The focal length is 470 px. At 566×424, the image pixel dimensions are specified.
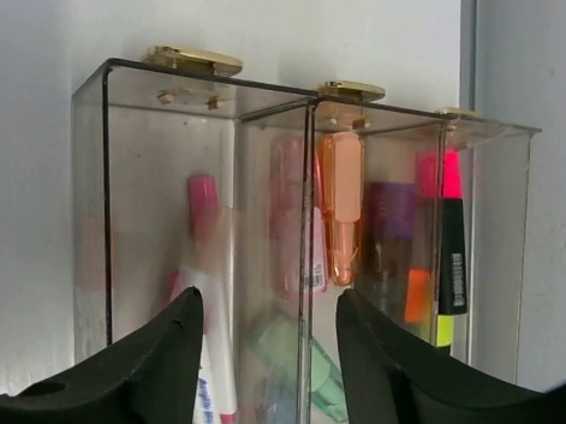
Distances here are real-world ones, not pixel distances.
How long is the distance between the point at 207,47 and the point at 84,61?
0.06 metres

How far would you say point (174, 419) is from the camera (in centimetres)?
10.0

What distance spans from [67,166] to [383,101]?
7.35 inches

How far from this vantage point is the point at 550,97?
0.35 metres

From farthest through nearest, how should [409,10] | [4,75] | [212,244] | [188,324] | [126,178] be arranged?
[409,10]
[212,244]
[126,178]
[4,75]
[188,324]

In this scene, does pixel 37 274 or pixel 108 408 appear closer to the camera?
pixel 108 408

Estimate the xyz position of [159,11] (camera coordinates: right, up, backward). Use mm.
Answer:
(-56, 90, -214)

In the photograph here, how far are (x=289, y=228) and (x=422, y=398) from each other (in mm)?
183

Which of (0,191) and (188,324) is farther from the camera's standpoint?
(0,191)

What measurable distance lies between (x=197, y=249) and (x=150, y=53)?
93 millimetres

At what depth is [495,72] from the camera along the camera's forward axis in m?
0.38

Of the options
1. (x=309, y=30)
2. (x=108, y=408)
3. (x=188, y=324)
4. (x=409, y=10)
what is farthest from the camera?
(x=409, y=10)

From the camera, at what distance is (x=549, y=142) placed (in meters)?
0.35

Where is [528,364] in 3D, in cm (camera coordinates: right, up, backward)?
(19.4, -12.1, -36.9)

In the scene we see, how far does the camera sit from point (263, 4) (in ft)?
0.80

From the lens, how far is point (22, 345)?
0.19 meters

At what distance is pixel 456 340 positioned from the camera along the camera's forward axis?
327 mm

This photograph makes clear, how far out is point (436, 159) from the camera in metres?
0.27

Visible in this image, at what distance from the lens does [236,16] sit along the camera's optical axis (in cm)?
23.6

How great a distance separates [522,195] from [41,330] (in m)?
0.34

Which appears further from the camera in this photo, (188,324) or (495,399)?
(188,324)

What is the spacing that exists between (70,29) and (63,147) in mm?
48

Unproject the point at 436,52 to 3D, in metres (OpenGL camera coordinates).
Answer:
(0.102, 0.106, -0.318)
